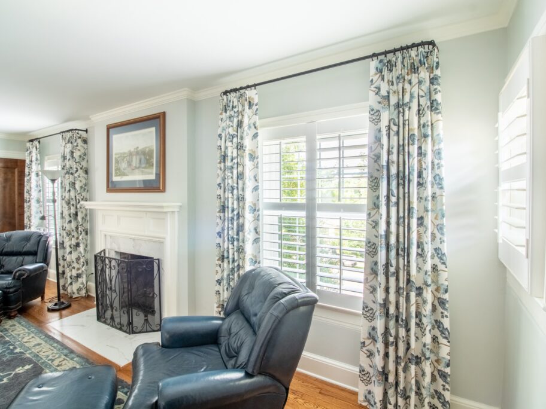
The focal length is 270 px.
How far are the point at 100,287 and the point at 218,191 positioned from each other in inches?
78.0

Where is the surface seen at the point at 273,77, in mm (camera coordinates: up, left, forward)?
(1164, -7, 2465)

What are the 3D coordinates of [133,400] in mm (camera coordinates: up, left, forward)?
(-971, 689, 1320)

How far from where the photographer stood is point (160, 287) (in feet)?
9.95

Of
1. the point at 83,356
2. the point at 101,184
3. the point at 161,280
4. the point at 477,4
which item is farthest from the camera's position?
the point at 101,184

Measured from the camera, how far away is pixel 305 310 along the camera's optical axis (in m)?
1.47

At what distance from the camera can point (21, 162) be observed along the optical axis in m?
4.95

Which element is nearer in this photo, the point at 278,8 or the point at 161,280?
the point at 278,8

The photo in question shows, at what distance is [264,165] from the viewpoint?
2555 millimetres

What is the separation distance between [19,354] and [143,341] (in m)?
1.09

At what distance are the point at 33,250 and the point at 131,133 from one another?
2.31m

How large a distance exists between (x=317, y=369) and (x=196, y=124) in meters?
2.69

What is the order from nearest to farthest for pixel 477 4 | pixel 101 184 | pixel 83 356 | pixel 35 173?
pixel 477 4, pixel 83 356, pixel 101 184, pixel 35 173

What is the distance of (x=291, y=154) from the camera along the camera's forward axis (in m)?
2.39

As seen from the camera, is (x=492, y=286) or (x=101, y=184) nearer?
(x=492, y=286)

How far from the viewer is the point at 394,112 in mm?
1832

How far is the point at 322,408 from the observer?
1.95 meters

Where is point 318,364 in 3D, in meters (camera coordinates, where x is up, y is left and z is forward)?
(-1.35, -0.38, 2.28)

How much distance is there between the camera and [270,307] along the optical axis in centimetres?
149

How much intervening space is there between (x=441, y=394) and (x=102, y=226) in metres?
3.98

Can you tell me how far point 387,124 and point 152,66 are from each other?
78.9 inches

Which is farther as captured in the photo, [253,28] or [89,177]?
[89,177]

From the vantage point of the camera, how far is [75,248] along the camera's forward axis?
3.97 m
